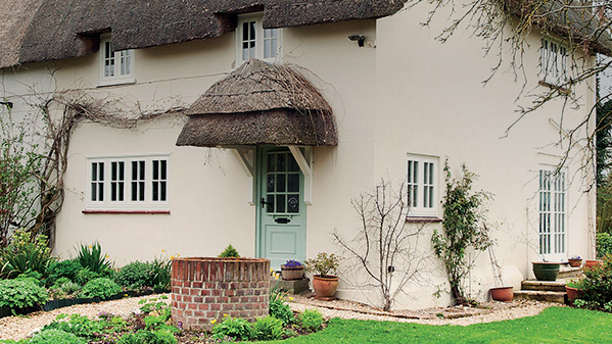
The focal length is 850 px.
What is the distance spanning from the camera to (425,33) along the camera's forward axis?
40.9 ft

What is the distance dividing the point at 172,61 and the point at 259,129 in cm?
317

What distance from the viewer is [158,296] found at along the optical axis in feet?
35.8

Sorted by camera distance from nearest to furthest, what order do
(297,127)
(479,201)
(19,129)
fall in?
(297,127) < (479,201) < (19,129)

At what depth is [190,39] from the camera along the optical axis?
1277 centimetres

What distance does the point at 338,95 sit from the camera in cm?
1176

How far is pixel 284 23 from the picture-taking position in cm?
1165

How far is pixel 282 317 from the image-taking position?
30.8ft

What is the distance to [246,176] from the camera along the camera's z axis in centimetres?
1266

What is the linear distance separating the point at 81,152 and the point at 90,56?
1707mm

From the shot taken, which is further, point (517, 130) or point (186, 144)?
point (517, 130)

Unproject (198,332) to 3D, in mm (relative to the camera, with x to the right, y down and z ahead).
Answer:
(-1119, 1653, 8887)

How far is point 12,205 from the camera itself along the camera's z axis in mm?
14844

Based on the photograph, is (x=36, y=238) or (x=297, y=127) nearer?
(x=297, y=127)

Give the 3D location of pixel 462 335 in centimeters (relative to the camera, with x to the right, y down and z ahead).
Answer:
(173, 180, 960)

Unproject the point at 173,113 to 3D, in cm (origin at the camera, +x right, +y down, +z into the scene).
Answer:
(-214, -94, 1352)

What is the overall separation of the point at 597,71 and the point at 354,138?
5.22 m

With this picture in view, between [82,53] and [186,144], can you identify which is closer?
[186,144]

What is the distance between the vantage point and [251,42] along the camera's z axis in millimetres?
12725

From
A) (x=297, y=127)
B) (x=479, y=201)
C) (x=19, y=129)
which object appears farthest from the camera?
(x=19, y=129)

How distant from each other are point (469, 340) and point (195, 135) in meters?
4.69

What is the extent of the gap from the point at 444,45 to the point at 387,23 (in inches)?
67.2

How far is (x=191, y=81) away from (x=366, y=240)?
394cm
